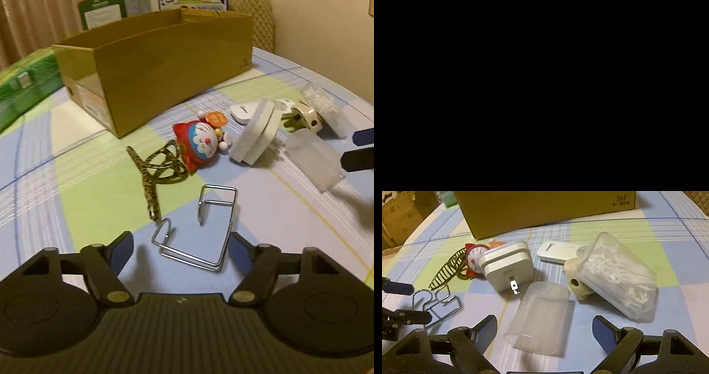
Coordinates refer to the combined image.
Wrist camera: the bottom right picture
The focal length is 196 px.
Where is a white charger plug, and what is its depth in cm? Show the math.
Position in the image: (507, 269)
Edges: (484, 275), (531, 258)
Size in the image = √((531 − 484)² + (275 − 258)²) = 50 px
Real size ≈ 5.9 cm
Depth = focal length × real size ÷ size in the image = 196 × 5.9 ÷ 50 = 23.1 cm
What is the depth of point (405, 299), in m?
0.292
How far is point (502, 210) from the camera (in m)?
0.344
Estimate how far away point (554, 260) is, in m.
0.278
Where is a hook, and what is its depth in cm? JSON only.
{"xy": [440, 298], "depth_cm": 27.7}
